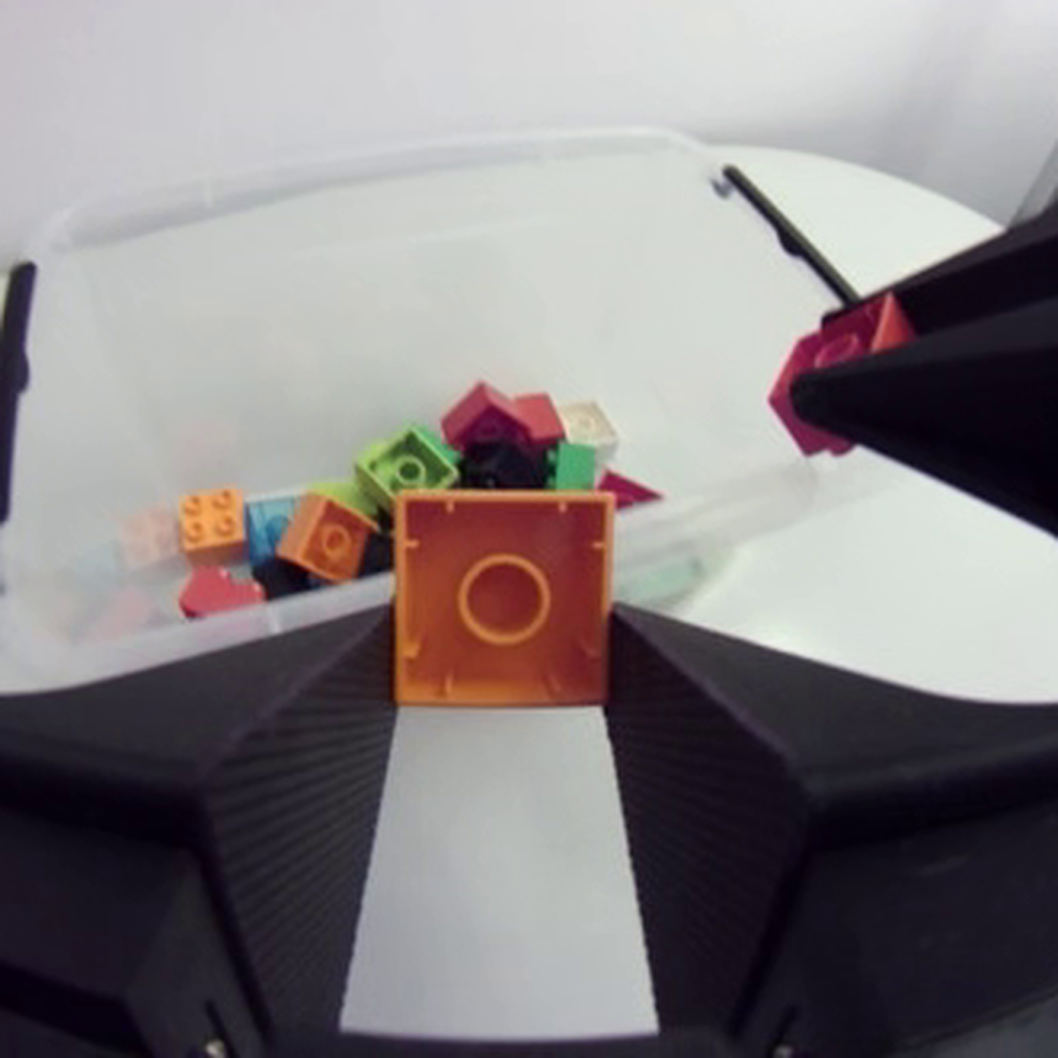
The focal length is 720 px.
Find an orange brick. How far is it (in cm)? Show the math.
Pixel: (500, 548)
Edge pixels: (397, 599), (608, 599)
Apparent size = 608 - 397 = 211 px
True size ≈ 3.1 cm
Distance = focal length · true size / apparent size = 720 · 3.1 / 211 = 10.6 cm
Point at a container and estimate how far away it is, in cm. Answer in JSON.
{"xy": [279, 308], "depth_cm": 28.0}
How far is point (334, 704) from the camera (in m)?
0.072
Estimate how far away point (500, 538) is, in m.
0.106
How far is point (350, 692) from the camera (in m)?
0.079
